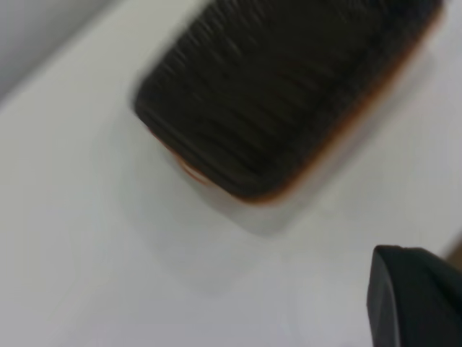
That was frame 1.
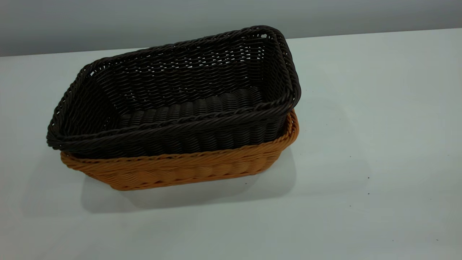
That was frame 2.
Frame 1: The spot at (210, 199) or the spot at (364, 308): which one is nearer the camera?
spot at (364, 308)
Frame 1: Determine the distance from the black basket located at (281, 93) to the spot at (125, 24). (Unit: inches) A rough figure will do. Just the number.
12
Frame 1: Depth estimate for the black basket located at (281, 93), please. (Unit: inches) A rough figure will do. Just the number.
19
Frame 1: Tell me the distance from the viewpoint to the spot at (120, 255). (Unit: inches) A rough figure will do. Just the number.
21
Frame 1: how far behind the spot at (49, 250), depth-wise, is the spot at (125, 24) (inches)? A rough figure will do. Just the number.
4
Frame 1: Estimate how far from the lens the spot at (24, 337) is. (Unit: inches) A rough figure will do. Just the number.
20
